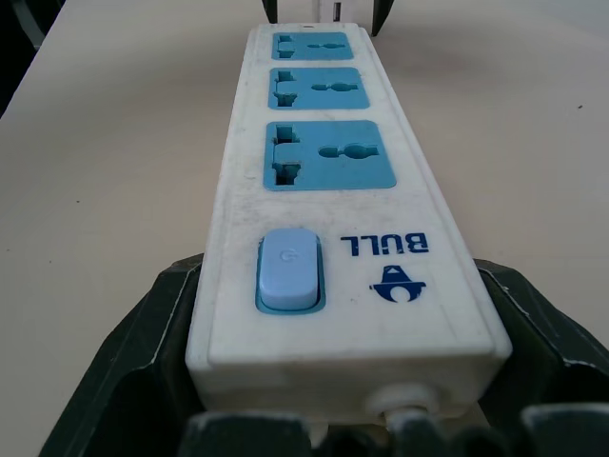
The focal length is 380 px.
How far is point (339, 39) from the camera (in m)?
0.163
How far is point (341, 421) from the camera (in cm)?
7.2
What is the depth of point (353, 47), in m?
0.157
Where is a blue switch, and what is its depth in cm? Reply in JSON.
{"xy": [289, 268], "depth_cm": 6.7}
